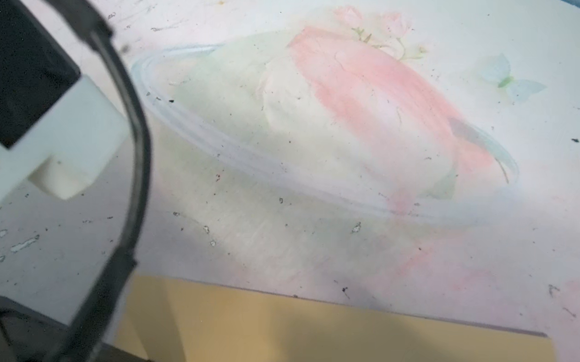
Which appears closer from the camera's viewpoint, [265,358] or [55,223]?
[265,358]

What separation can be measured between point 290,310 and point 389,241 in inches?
2.76

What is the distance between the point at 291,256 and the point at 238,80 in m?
0.134

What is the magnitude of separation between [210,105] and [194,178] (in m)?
0.058

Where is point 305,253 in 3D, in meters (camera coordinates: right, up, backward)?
(0.008, -0.040, -0.177)

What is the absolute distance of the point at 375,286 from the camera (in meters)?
0.172

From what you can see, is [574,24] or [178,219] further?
[574,24]

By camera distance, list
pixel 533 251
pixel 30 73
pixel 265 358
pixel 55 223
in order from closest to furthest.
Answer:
pixel 30 73
pixel 265 358
pixel 55 223
pixel 533 251

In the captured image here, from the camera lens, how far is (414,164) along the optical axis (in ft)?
0.712

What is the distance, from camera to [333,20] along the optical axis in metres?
0.283

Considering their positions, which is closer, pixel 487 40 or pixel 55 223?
pixel 55 223

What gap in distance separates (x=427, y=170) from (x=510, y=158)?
5.8 cm

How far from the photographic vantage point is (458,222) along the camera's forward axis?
19.9cm

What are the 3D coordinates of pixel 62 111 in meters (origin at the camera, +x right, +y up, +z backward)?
(-0.064, 0.018, -0.083)

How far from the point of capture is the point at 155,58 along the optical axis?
0.797 ft

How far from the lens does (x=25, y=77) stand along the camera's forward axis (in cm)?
7.6

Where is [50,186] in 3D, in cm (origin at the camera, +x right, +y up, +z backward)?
(-7.1, -0.2, -8.4)

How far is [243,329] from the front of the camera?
0.495 feet

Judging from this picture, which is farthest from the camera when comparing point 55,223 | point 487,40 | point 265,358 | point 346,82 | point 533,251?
point 487,40

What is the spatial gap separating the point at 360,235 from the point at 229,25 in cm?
19.3

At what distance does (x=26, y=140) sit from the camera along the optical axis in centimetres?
7.5

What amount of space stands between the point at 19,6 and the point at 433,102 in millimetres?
240

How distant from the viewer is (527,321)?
17.3 centimetres
